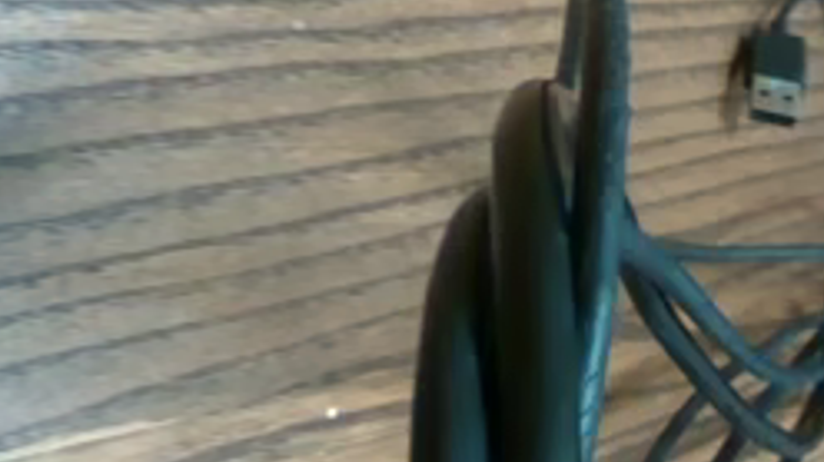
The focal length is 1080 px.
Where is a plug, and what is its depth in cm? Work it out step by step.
Position in the image: (775, 48)
Edges: (775, 28), (775, 121)
Size in the image = 121 − 28 = 93 px
Physical size ≈ 2.5 cm
Depth = focal length × physical size ÷ size in the image = 1080 × 2.5 ÷ 93 = 29.0 cm
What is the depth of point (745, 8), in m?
0.285
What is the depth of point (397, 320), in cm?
17.6
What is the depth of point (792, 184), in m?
0.304
